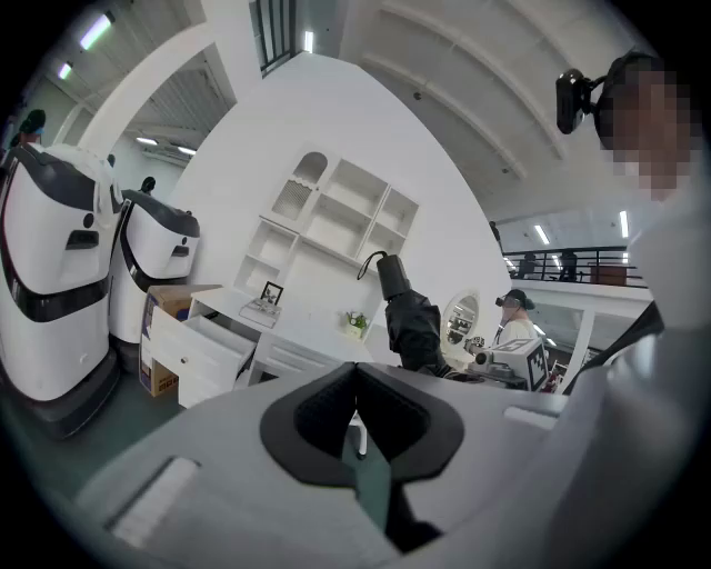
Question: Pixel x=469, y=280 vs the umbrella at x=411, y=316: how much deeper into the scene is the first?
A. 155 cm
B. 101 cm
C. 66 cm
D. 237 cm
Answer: A. 155 cm

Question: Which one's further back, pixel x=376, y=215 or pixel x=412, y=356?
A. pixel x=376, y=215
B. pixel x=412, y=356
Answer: A. pixel x=376, y=215

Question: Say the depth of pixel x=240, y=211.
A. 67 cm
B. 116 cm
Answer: B. 116 cm

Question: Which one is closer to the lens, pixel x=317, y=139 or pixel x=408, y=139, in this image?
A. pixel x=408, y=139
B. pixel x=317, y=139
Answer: B. pixel x=317, y=139

